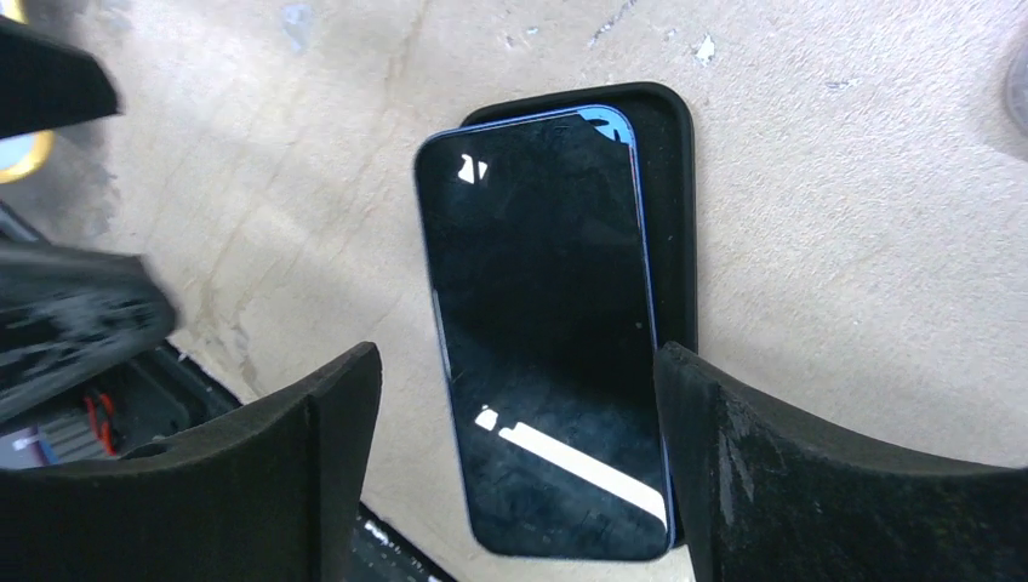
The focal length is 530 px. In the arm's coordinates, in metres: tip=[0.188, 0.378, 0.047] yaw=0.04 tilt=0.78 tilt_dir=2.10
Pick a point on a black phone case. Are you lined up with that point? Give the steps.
Black phone case: at (647, 102)
Going straight down, the gripper lands at: (543, 336)
Error right in the picture ≈ 0.027 m
Error up in the picture ≈ 0.069 m
Picture right, in the arm's axes = (cos(yaw), sin(yaw)) = (cos(0.04), sin(0.04)) = (0.999, 0.040)
Picture up, in the arm's axes = (-sin(yaw), cos(yaw)) = (-0.040, 0.999)
Move = error right × picture right + error up × picture up = 0.027 × (0.999, 0.040) + 0.069 × (-0.040, 0.999) = (0.024, 0.070) m
New position = tip + move = (0.188, 0.378) + (0.024, 0.070) = (0.212, 0.448) m
Distance to move = √(0.024² + 0.070²) = 0.074 m
Lined up (within 0.02 m)? 0.074 ≥ 0.02, so no
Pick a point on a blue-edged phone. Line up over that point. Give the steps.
Blue-edged phone: at (530, 193)
Going straight down, the gripper lands at: (543, 336)
Error right in the picture ≈ -0.005 m
Error up in the picture ≈ 0.043 m
Picture right, in the arm's axes = (cos(yaw), sin(yaw)) = (cos(0.04), sin(0.04)) = (0.999, 0.040)
Picture up, in the arm's axes = (-sin(yaw), cos(yaw)) = (-0.040, 0.999)
Move = error right × picture right + error up × picture up = -0.005 × (0.999, 0.040) + 0.043 × (-0.040, 0.999) = (-0.007, 0.043) m
New position = tip + move = (0.188, 0.378) + (-0.007, 0.043) = (0.181, 0.421) m
Distance to move = √((-0.007)² + 0.043²) = 0.044 m
Already lined up (within 0.02 m)? 0.044 ≥ 0.02, so no
